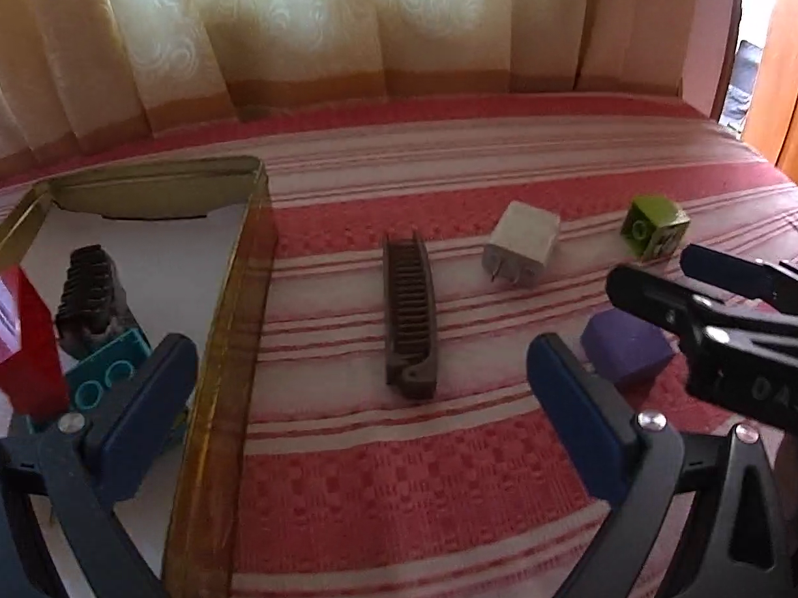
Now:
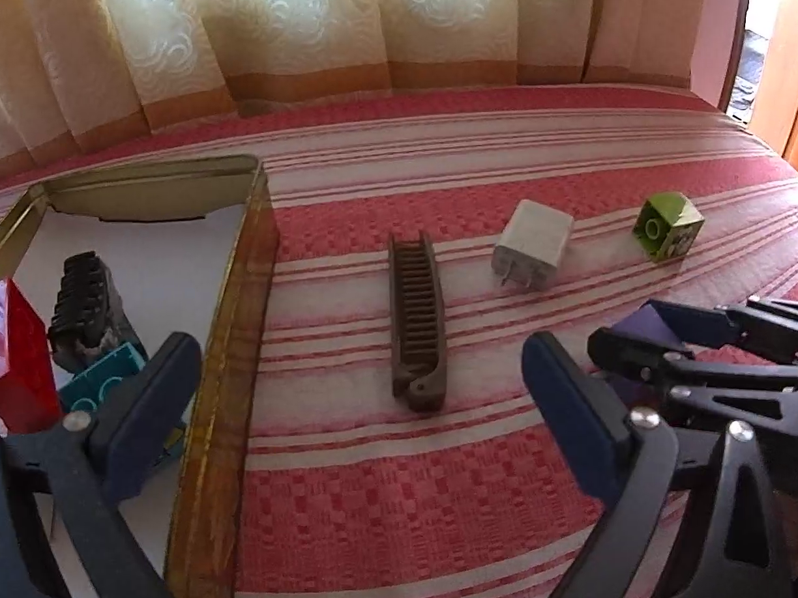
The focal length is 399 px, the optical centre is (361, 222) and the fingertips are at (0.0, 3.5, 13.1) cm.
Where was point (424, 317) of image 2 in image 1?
[416, 310]
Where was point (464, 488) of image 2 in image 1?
[455, 472]
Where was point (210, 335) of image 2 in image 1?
[212, 325]
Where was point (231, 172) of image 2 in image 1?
[233, 173]
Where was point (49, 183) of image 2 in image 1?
[53, 180]
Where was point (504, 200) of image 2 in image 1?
[495, 203]
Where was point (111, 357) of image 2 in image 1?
[116, 342]
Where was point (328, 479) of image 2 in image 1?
[323, 463]
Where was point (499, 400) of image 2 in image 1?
[488, 389]
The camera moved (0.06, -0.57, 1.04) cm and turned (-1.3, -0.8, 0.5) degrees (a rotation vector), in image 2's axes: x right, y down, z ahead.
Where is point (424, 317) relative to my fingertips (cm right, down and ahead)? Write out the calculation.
Match in image 1: (416, 310)
Lens distortion: small
With the camera's turn undone = (416, 310) rotated by (1.3, 0.8, -0.5) degrees = (422, 300)
Shift in y = 300 − 317 = -17 px
Pixels from centre = 300 − 222 = 78 px
Depth = (focal length × move down − pixels from centre × move ahead) / shift = (399 × (-0.57) − 78 × 1.04) / (-17) = (-227.43 − 81.12) / (-17) = -308.55 / (-17) = 18.2 cm
Right of the camera ≈ 3.0 cm
Down from the camera ≈ 4.4 cm
From the fingertips = (right, down, depth) − fingertips = (3.0, 4.4, 18.2) − (0.0, 3.5, 13.1) = (3.0, 0.9, 5.1) cm
Between the fingers? no
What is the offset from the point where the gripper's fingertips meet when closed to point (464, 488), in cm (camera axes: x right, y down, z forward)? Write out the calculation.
Match in image 1: (455, 472)
Lens distortion: too large to triangulate
Depth ≈ 12.4 cm
Right of the camera ≈ 4.0 cm
Down from the camera ≈ 10.2 cm
From the fingertips = (right, down, depth) − fingertips = (4.0, 10.2, 12.4) − (0.0, 3.5, 13.1) = (4.0, 6.7, -0.7) cm
Between the fingers? no
